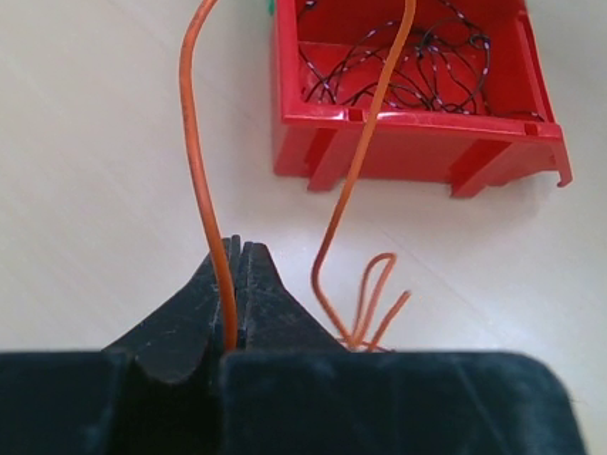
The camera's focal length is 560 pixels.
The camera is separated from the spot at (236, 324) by four inches.
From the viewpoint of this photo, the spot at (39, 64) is thirteen inches away.
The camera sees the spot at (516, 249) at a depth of thirteen inches.
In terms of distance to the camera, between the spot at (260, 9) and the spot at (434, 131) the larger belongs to the spot at (260, 9).
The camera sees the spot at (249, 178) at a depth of thirteen inches.
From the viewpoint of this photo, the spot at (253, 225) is twelve inches away.
